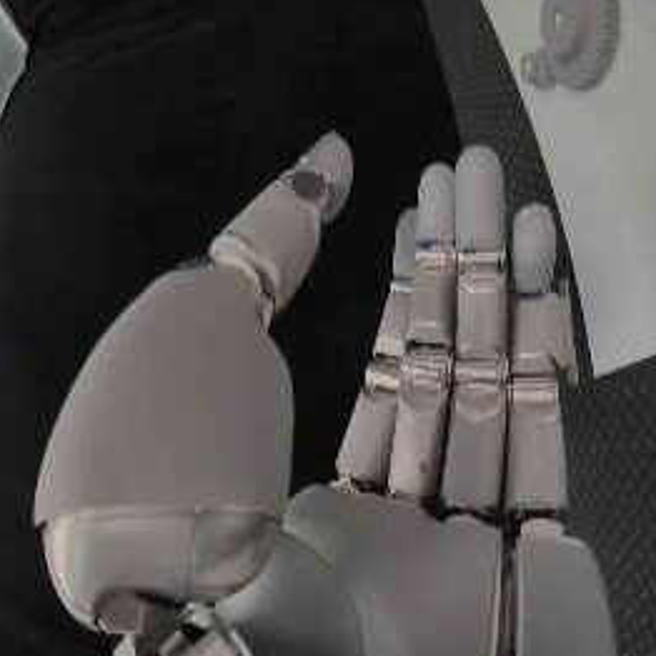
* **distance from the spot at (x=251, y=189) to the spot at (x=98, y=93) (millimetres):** 828
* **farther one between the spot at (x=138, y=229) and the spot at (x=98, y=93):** spot at (x=98, y=93)
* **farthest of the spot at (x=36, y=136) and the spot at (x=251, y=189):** spot at (x=36, y=136)
